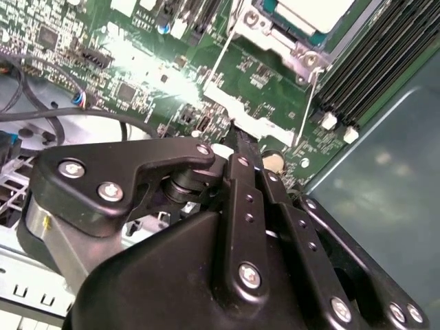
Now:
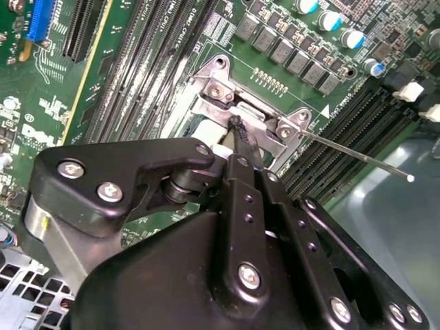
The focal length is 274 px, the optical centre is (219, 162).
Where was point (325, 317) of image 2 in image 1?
on the gripper
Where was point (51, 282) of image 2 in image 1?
hidden
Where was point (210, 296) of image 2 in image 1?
on the gripper
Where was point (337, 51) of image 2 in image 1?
out of view
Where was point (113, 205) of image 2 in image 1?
on the gripper
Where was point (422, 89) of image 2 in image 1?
out of view
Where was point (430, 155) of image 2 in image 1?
out of view
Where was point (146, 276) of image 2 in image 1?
on the gripper
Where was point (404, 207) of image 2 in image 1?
out of view
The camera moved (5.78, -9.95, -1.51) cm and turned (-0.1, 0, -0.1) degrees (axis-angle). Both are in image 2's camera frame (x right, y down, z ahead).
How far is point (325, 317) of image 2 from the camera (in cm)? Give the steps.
Match in image 1: it moves with the camera, so can't triangulate
Estimated depth ≈ 6.3 cm
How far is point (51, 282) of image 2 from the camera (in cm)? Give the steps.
Match in image 1: hidden, so can't triangulate
Estimated depth ≈ 25.5 cm
